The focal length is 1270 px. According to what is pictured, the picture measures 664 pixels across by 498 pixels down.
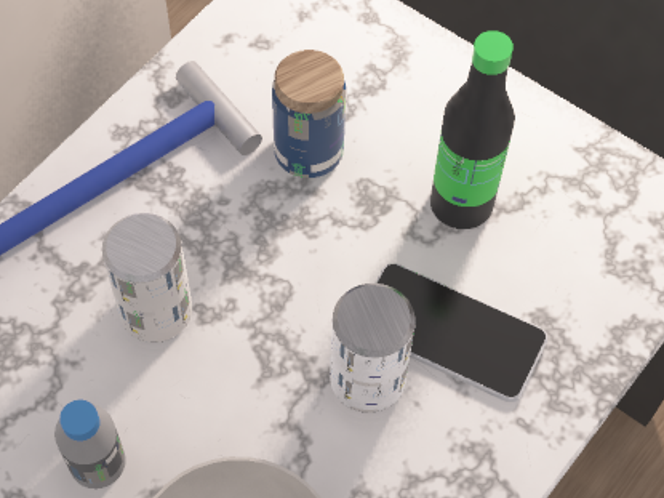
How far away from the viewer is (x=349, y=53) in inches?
51.17

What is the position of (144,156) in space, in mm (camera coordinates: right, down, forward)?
(-178, -88, 1209)

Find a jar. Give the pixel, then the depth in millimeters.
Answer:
(309, 112), 1132 millimeters

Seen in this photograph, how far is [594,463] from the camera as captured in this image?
189.5 cm

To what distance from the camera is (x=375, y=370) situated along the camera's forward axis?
3.365 ft

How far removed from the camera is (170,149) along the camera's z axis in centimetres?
122.3

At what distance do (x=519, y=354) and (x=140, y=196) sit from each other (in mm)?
385

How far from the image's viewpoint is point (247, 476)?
1038 mm

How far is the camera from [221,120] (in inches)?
48.41

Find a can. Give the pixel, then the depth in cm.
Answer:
(148, 276), 103.2 cm

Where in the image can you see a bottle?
(474, 138)

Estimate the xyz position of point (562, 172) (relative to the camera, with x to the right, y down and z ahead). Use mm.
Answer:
(219, -73, 1233)

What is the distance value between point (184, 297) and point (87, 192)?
16.4 cm

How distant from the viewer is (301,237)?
119.2cm

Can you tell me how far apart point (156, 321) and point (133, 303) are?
35mm

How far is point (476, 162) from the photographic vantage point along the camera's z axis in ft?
3.616
